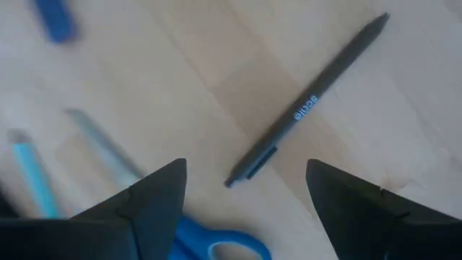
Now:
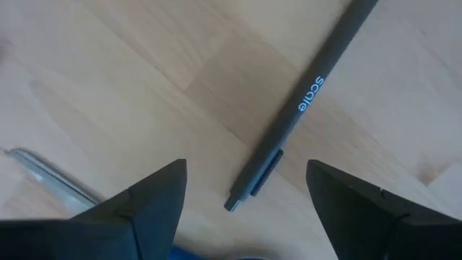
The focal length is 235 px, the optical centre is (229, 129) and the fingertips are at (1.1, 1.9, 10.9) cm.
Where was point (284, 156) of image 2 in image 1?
[277, 152]
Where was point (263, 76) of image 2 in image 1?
[272, 88]
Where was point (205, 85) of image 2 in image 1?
[227, 88]
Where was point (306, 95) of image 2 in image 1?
[302, 108]
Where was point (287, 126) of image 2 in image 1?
[283, 129]
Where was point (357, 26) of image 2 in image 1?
[350, 62]
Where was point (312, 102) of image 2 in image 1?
[306, 114]
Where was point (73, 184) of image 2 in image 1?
[109, 141]
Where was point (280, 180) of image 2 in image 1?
[271, 171]
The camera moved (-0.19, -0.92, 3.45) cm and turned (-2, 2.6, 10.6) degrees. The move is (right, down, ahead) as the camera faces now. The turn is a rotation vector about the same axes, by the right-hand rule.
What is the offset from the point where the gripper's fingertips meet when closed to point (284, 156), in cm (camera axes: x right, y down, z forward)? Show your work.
Match in image 1: (277, 152)
Lens distortion: small
With the camera's turn undone = (277, 152) rotated by (2, -2.6, -10.6) degrees = (269, 135)
Parallax in y = 135 - 156 = -21 px
Pixels from centre = 135 - 129 = 6 px
Depth = (focal length * move down - pixels from centre * move ahead) / parallax = (235 * (-0.92) - 6 * 3.45) / (-21) = (-216.2 - 20.7) / (-21) = -236.9 / (-21) = 11.3 cm
Right of the camera = (x - centre x) * depth / focal length = (284 - 229) * 11.3 / 235 = 2.6 cm
Down from the camera = (y - centre y) * depth / focal length = (156 - 129) * 11.3 / 235 = 1.3 cm
Offset = (right, down, depth) - fingertips = (2.6, 1.3, 11.3) - (1.1, 1.9, 10.9) = (1.5, -0.6, 0.4) cm
Between the fingers? maybe
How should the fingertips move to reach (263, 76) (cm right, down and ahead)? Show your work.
Match in image 1: (272, 88)
Lens distortion: small
With the camera's turn undone = (272, 88) rotated by (2, -2.6, -10.6) degrees = (252, 74)
Parallax in x = 252 - 263 = -11 px
Pixels from centre = 252 - 229 = 23 px
Depth = (focal length * move right - pixels from centre * move ahead) / parallax = (235 * (-0.19) - 23 * 3.45) / (-11) = (-44.65 - 79.35) / (-11) = -124 / (-11) = 11.3 cm
Right of the camera = (x - centre x) * depth / focal length = (263 - 229) * 11.3 / 235 = 1.6 cm
Down from the camera = (y - centre y) * depth / focal length = (76 - 129) * 11.3 / 235 = -2.5 cm
Offset = (right, down, depth) - fingertips = (1.6, -2.5, 11.3) - (1.1, 1.9, 10.9) = (0.5, -4.4, 0.4) cm
Between the fingers? no
